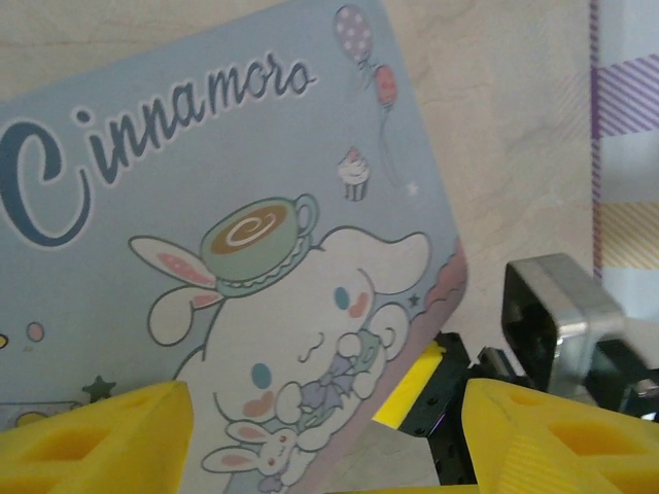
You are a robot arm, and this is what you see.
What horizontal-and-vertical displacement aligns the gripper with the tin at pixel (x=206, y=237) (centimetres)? Left by 2.9 cm, up by 3.2 cm
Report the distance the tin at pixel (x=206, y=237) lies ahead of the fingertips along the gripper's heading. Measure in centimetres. Approximately 2.1 cm
